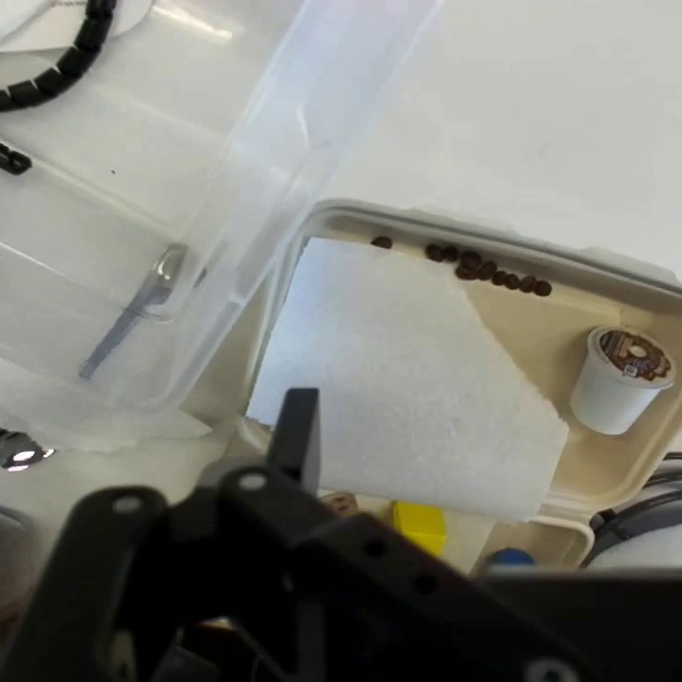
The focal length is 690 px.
Operator: Suppose the image is rotated 180 degrees. Which of the yellow block seen at <417, 517> or the white cup seen at <627, 372> would end up nearer the bottom edge?
Robot: the white cup
Operator: If you cut out the yellow block seen at <417, 517> and the white cup seen at <627, 372> and pasted them in a row reversing their left-to-right order, which would be leftmost, the yellow block seen at <417, 517> or the white cup seen at <627, 372>?
Robot: the white cup
